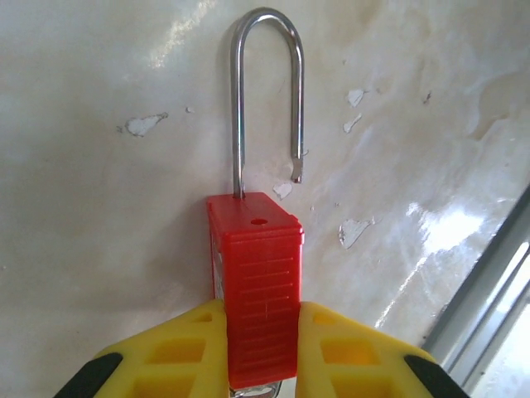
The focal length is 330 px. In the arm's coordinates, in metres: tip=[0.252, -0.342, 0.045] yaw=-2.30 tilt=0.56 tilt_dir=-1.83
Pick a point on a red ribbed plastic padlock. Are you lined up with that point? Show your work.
Red ribbed plastic padlock: pixel (258, 291)
Where the gripper would land: (262, 320)
Gap right in the picture ≈ -0.006 m
Gap up in the picture ≈ 0.015 m
Picture right, in the arm's axes = (cos(yaw), sin(yaw)) = (cos(-2.30), sin(-2.30)) = (-0.666, -0.746)
Picture up, in the arm's axes = (-sin(yaw), cos(yaw)) = (0.746, -0.666)
Move = gap right × picture right + gap up × picture up = -0.006 × (-0.666, -0.746) + 0.015 × (0.746, -0.666) = (0.015, -0.006) m
New position = tip + move = (0.252, -0.342) + (0.015, -0.006) = (0.267, -0.348) m
Distance to move = √(0.015² + (-0.006)²) = 0.016 m
Lined up (within 0.02 m)? 0.016 < 0.02, so yes
